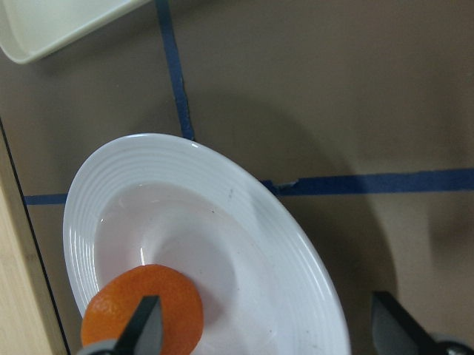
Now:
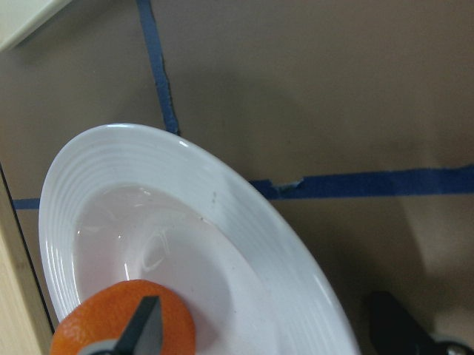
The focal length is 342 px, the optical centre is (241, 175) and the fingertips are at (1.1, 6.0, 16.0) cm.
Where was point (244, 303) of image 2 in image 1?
[247, 281]
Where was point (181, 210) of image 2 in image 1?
[194, 204]
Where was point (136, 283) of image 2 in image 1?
[153, 267]
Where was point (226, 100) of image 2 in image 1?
[236, 116]
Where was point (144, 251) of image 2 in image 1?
[158, 240]
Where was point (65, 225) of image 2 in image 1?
[89, 218]
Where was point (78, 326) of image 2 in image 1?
[109, 300]
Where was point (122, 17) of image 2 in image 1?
[146, 43]
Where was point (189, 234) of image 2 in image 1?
[201, 224]
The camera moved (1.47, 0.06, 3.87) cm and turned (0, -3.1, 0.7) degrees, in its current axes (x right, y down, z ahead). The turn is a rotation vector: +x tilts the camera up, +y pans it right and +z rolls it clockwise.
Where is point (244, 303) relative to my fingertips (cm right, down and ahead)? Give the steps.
Match in image 1: (247, 281)
Lens distortion: small
With the camera's turn undone = (247, 281) rotated by (0, 3.1, -0.7) degrees = (267, 281)
Parallax in x = 267 - 244 = 23 px
Pixels from centre = 267 - 241 = 26 px
Depth = (focal length * move right - pixels from centre * move ahead) / parallax = (342 * 1.47 - 26 * 3.87) / 23 = (502.74 - 100.62) / 23 = 402.12 / 23 = 17.5 cm
Right of the camera = (x - centre x) * depth / focal length = (244 - 241) * 17.5 / 342 = 0.2 cm
Down from the camera = (y - centre y) * depth / focal length = (303 - 175) * 17.5 / 342 = 6.5 cm
From the fingertips = (right, down, depth) - fingertips = (0.2, 6.5, 17.5) - (1.1, 6.0, 16.0) = (-0.9, 0.5, 1.5) cm
Is that point where the fingertips would close? maybe
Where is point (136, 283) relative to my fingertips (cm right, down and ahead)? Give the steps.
Match in image 1: (153, 267)
Lens distortion: small
With the camera's turn undone = (153, 267) rotated by (0, 3.1, -0.7) degrees = (174, 267)
Parallax in x = 174 - 136 = 38 px
Pixels from centre = 174 - 241 = -67 px
Depth = (focal length * move right - pixels from centre * move ahead) / parallax = (342 * 1.47 - (-67) * 3.87) / 38 = (502.74 - (-259.29)) / 38 = 762.03 / 38 = 20.1 cm
Right of the camera = (x - centre x) * depth / focal length = (136 - 241) * 20.1 / 342 = -6.2 cm
Down from the camera = (y - centre y) * depth / focal length = (283 - 175) * 20.1 / 342 = 6.3 cm
From the fingertips = (right, down, depth) - fingertips = (-6.2, 6.3, 20.1) - (1.1, 6.0, 16.0) = (-7.3, 0.3, 4.1) cm
Is that point where the fingertips would close? no
